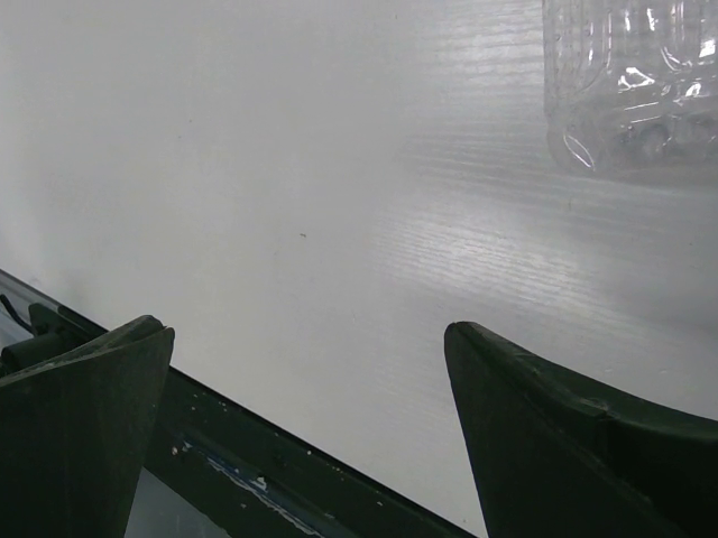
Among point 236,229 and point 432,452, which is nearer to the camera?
point 432,452

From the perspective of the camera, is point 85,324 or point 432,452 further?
point 85,324

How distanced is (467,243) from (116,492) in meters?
0.17

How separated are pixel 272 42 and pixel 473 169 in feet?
0.45

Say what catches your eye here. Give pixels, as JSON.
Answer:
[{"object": "clear bottle", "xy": [666, 91]}]

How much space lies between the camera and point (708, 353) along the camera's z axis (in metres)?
0.19

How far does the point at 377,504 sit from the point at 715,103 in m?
0.26

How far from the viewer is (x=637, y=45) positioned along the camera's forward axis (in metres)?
0.18

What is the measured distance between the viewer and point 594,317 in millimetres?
207

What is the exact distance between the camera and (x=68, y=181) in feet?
1.44

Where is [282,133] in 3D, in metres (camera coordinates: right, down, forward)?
(-0.045, -0.078, 0.277)

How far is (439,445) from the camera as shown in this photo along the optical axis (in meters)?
0.27

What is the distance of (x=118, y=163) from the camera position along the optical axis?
0.38 metres

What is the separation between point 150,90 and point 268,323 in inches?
7.45

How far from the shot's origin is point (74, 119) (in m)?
0.41

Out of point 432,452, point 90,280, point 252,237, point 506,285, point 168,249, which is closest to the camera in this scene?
point 506,285

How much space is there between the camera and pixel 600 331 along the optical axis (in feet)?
0.68

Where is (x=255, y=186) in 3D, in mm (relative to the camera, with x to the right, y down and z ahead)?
(-65, -52, 298)
